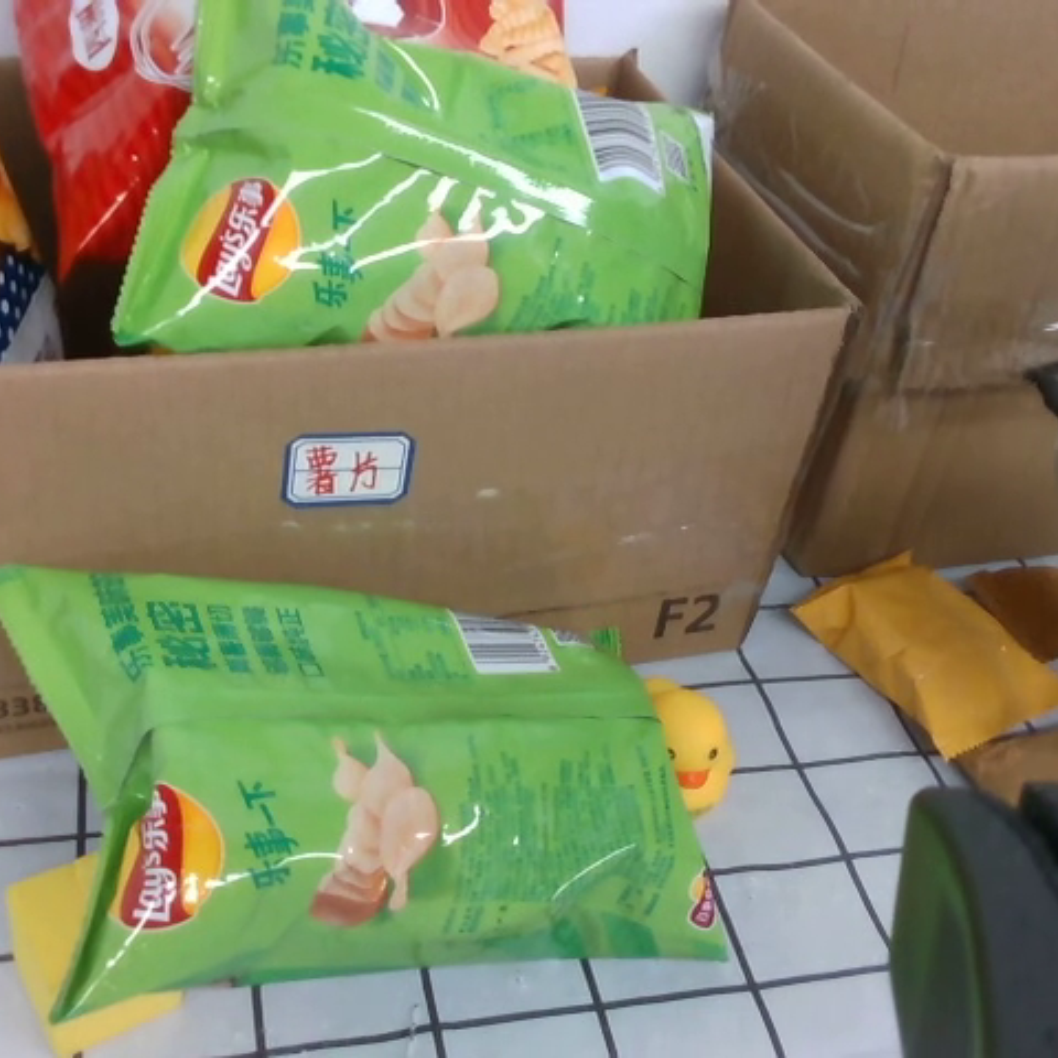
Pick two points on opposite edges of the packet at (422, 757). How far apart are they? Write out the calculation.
Actual size: about 16.4 cm
Opposite edges: (93, 788), (661, 736)
Size in the image = sqrt((661 - 93)^2 + (788 - 736)^2) = 570 px
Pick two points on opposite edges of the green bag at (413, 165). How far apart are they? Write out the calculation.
Actual size: about 8.4 cm
Opposite edges: (413, 45), (413, 338)
Size in the image = 338 - 45 = 293 px
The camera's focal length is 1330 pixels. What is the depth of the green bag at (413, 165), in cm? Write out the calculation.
Distance = focal length * actual size / size in the image = 1330 * 8.4 / 293 = 38.1 cm
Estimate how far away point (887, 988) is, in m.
0.408
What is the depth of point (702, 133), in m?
0.439
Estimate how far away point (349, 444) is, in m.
0.387
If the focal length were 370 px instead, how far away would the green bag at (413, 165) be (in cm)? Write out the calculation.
Distance = focal length * actual size / size in the image = 370 * 8.4 / 293 = 10.6 cm
